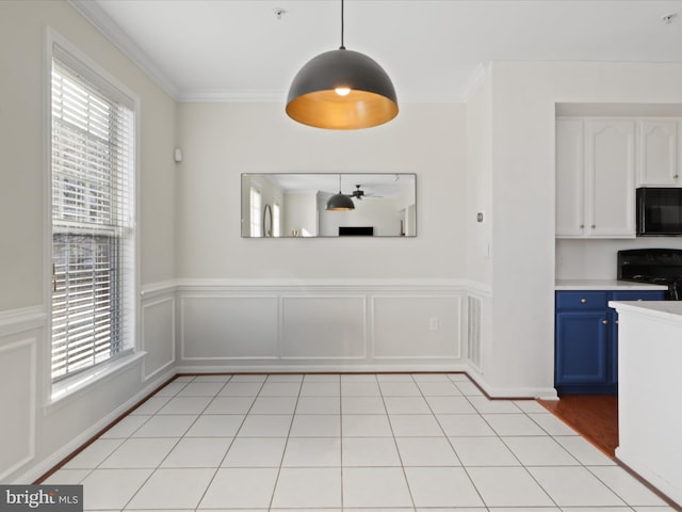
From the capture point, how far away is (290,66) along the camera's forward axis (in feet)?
11.0

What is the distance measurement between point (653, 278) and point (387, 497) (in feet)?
10.5

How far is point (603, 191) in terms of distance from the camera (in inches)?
137

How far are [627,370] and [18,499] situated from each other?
3.14 metres

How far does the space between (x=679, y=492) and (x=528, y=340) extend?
1446 millimetres

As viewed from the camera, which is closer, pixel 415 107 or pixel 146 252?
pixel 146 252

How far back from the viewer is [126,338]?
314 cm

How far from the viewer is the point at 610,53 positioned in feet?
10.4

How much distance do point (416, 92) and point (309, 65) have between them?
2.44 meters

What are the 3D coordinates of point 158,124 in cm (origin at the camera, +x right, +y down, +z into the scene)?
(-161, -116, 356)

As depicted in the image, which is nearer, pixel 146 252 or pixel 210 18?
pixel 210 18

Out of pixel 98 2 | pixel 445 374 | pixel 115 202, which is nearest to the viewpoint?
pixel 98 2

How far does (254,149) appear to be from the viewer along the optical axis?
396cm

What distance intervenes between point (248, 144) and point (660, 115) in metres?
3.70

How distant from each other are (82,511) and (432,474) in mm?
1730

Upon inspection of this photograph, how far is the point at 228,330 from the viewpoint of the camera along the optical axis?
3973mm

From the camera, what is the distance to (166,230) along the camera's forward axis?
3.74m

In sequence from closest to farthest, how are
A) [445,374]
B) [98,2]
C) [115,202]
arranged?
[98,2]
[115,202]
[445,374]

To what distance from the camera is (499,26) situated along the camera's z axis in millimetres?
2770

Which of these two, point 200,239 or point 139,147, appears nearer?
point 139,147

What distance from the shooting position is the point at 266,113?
3.95 meters

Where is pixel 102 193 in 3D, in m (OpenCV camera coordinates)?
(-1.66, -0.43, 2.81)

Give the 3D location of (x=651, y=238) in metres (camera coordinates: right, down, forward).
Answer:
(2.95, -0.17, 3.83)
